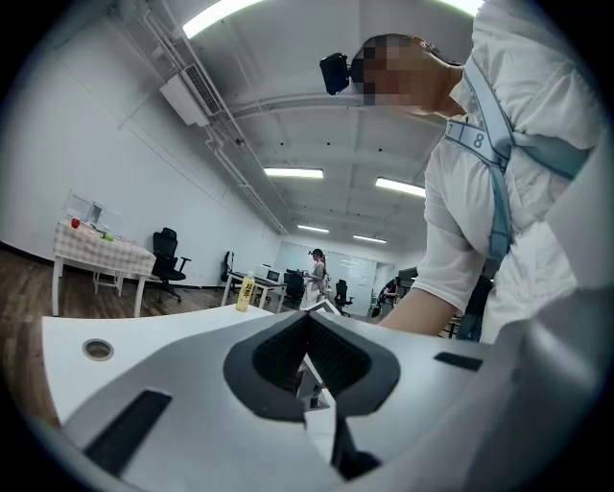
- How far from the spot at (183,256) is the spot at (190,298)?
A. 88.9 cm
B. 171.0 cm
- A. 88.9 cm
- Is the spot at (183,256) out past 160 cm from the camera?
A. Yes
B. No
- A. Yes
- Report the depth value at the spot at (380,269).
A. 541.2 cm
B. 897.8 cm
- A. 541.2 cm
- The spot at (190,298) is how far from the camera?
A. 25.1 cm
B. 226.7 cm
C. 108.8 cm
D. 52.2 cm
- B. 226.7 cm
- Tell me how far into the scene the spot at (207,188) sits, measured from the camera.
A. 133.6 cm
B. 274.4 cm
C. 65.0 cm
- B. 274.4 cm
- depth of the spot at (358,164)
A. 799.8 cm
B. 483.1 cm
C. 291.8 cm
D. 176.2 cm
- C. 291.8 cm
